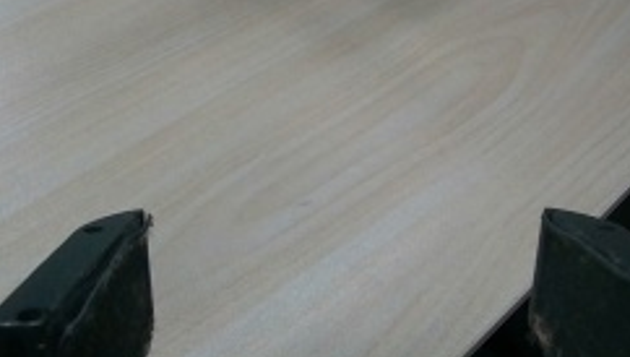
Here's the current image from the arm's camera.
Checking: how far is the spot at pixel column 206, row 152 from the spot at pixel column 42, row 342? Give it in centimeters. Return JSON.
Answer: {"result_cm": 11.2}
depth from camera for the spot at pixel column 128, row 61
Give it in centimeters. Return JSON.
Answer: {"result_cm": 19.7}
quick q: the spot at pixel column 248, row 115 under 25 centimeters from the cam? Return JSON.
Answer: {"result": true}
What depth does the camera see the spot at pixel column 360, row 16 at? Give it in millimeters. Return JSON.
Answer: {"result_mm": 217}
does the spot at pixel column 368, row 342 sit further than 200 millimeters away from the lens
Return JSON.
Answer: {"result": false}
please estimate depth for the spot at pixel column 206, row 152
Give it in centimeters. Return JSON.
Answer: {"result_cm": 17.2}
